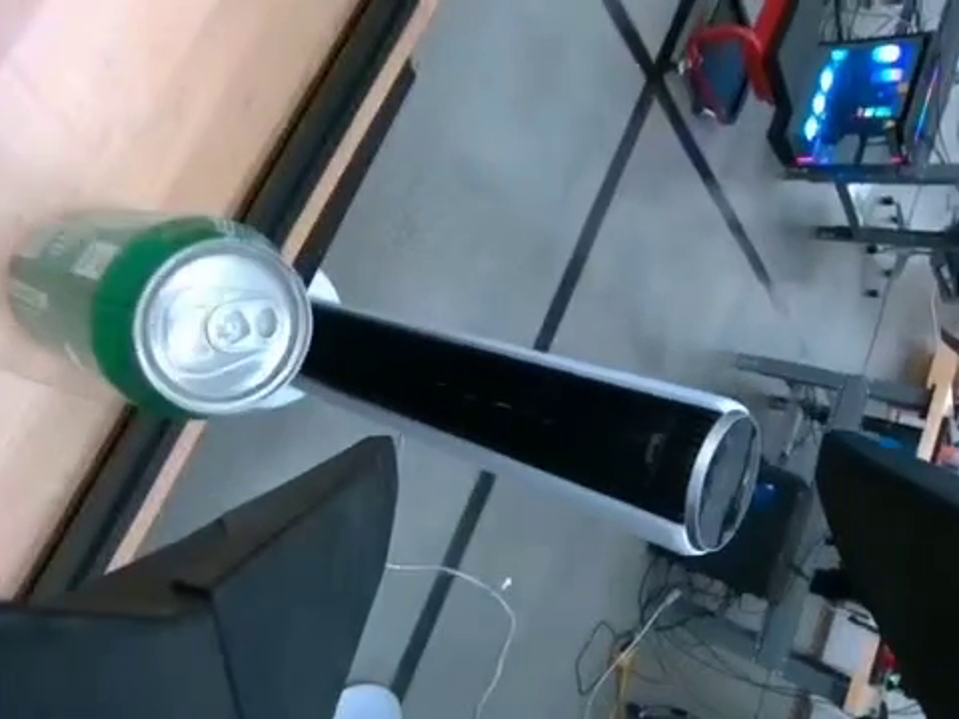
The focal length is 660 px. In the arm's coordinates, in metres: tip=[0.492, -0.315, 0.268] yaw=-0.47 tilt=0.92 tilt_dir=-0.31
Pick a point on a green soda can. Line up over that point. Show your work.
Green soda can: pixel (158, 296)
Spot straight below the gripper: (192, 353)
Offset right in the picture ~ -0.008 m
Offset up in the picture ~ 0.018 m
Picture right, in the arm's axes = (cos(yaw), sin(yaw)) = (cos(-0.47), sin(-0.47)) = (0.892, -0.453)
Picture up, in the arm's axes = (-sin(yaw), cos(yaw)) = (0.453, 0.892)
Move = offset right * picture right + offset up * picture up = -0.008 * (0.892, -0.453) + 0.018 * (0.453, 0.892) = (0.001, 0.020) m
Target = tip + move = (0.492, -0.315) + (0.001, 0.020) = (0.493, -0.295) m
Length of the move = sqrt(0.001**2 + 0.020**2) = 0.02002 m
Lined up before moving (within 0.02 m)? 0.02002 >= 0.02, so no
